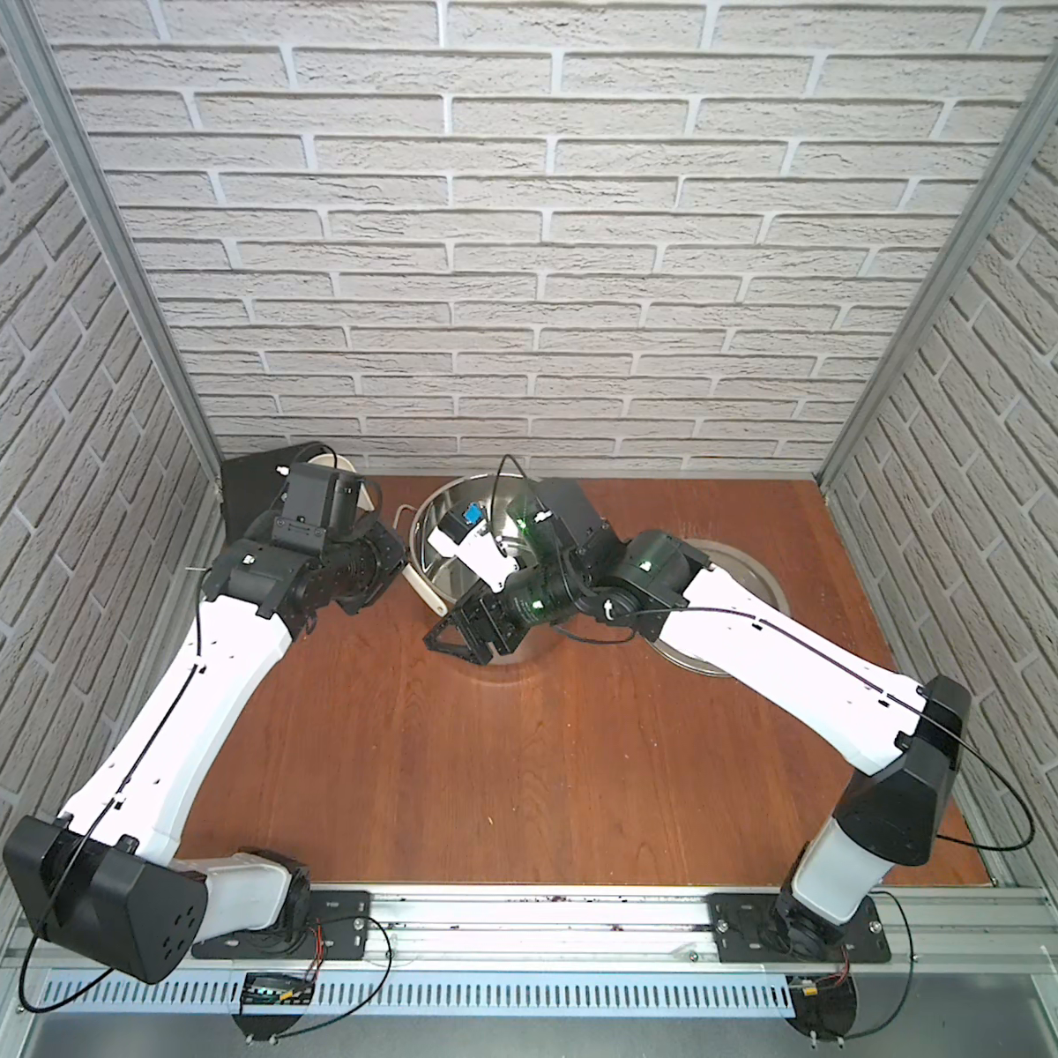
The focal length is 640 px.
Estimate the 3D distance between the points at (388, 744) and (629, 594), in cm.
52.8
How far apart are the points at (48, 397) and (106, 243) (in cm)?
26.2
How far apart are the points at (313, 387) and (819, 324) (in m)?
0.849
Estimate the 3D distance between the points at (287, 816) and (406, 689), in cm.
22.8
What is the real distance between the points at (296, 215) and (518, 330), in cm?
36.5
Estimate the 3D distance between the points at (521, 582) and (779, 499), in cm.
79.9
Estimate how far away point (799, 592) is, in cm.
107.0
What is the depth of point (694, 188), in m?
0.865
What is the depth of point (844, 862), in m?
0.565
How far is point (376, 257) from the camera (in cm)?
94.0
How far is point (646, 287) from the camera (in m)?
0.979
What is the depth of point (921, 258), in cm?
93.9
